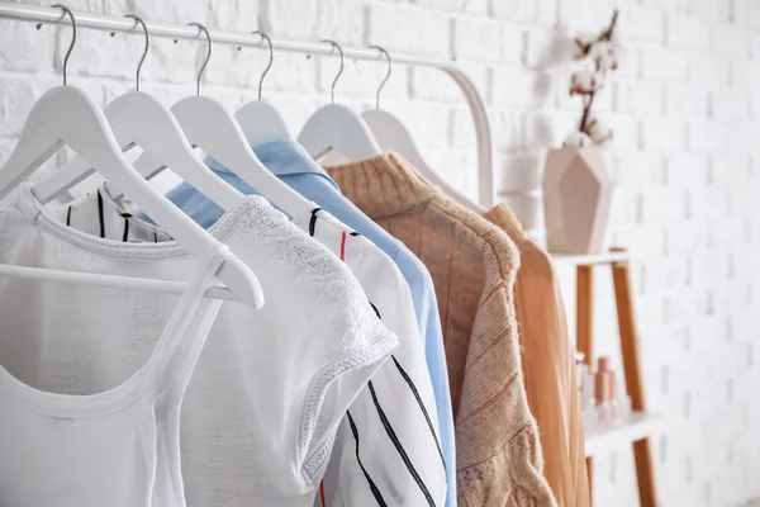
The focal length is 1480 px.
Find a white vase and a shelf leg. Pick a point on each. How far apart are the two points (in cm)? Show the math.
White vase: pixel (575, 200), depth ≈ 283.8 cm
Shelf leg: pixel (585, 335), depth ≈ 294.7 cm
Difference across the image ≈ 26.5 cm
Depth difference = 294.7 − 283.8 = 10.9 cm
Distance = √(difference across the image² + depth difference²) = √(26.5² + 10.9²) = 28.7 cm
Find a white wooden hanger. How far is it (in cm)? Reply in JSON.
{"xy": [152, 138], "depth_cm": 160.5}
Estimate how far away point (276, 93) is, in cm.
240.8
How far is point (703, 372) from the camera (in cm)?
365.1
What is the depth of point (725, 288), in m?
3.72
